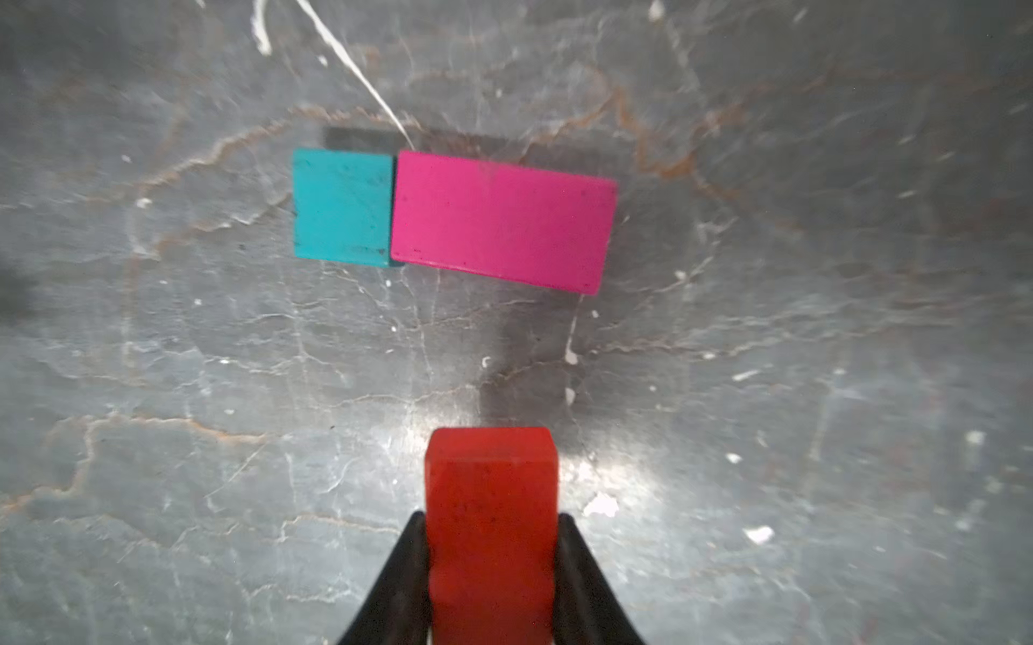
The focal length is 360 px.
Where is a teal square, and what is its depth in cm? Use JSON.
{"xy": [341, 205], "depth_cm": 10.7}
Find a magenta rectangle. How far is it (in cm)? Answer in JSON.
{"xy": [500, 220], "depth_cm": 10.1}
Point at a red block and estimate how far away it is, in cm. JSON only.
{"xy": [490, 518], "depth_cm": 7.6}
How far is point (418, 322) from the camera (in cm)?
12.5
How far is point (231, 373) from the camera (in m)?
0.137
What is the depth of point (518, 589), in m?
0.078
